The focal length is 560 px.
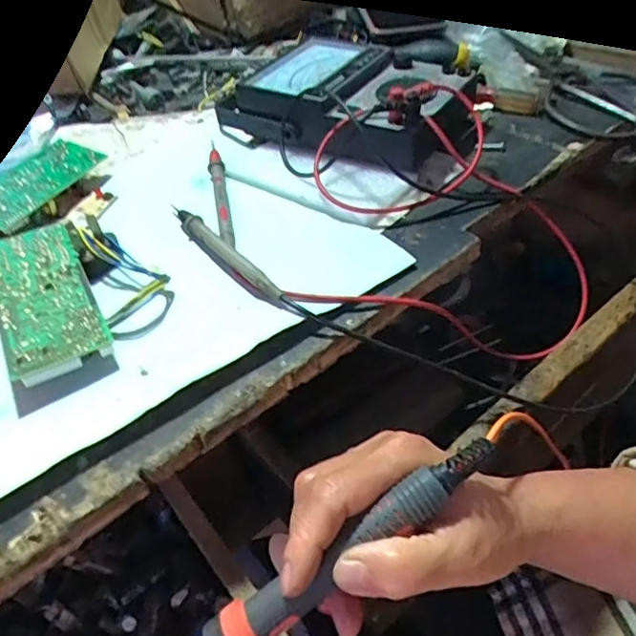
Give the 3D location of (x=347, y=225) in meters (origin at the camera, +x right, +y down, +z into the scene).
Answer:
(0.020, -0.063, 0.385)

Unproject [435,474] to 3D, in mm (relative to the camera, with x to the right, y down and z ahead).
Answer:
(52, 69, 249)

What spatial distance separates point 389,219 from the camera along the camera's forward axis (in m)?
0.382

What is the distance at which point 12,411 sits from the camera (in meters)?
0.301

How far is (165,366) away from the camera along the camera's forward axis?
1.018 feet

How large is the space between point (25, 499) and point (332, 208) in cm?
24.8

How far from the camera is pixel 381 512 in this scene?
0.248m

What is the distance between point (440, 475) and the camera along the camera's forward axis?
0.248m

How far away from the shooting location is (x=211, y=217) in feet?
1.298

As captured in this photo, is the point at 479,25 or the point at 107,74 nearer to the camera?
the point at 479,25

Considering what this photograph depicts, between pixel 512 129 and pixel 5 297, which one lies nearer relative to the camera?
pixel 5 297

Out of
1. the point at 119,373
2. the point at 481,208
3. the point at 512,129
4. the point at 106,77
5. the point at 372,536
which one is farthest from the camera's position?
the point at 106,77

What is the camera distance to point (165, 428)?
0.289m

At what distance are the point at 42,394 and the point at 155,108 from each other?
13.26 inches

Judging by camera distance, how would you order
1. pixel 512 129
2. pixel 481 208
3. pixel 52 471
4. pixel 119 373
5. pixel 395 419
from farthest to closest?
pixel 395 419, pixel 512 129, pixel 481 208, pixel 119 373, pixel 52 471

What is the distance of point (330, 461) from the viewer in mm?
276

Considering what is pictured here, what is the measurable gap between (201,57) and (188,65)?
0.051ft

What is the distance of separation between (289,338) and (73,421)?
12.1 centimetres

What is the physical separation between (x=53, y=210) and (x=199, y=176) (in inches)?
4.31

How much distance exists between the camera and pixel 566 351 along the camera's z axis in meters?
0.386

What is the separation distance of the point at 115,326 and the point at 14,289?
2.77 inches

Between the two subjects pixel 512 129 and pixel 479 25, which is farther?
pixel 479 25

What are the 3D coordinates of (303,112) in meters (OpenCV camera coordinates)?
(-0.011, -0.151, 0.413)
